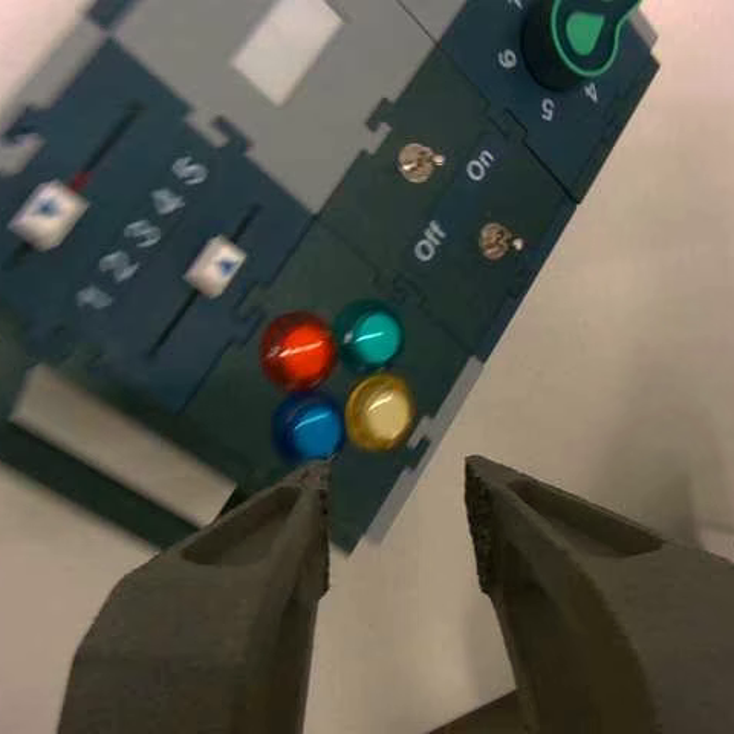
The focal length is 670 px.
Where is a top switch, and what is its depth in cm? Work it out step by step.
Pixel: (574, 57)
Endpoints: (523, 45), (618, 45)
Apparent size = 618 - 523 = 95 px
Actual size ≈ 4.6 cm
Distance from the camera = focal length * actual size / apparent size = 670 * 4.6 / 95 = 32.4 cm
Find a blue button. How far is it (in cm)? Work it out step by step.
Pixel: (309, 419)
Endpoints: (274, 431), (342, 421)
Apparent size = sqrt((342 - 274)^2 + (431 - 421)^2) = 69 px
Actual size ≈ 2.8 cm
Distance from the camera = focal length * actual size / apparent size = 670 * 2.8 / 69 = 27.2 cm
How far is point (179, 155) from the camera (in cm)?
24.7
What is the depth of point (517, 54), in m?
0.313
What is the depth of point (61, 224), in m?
0.219
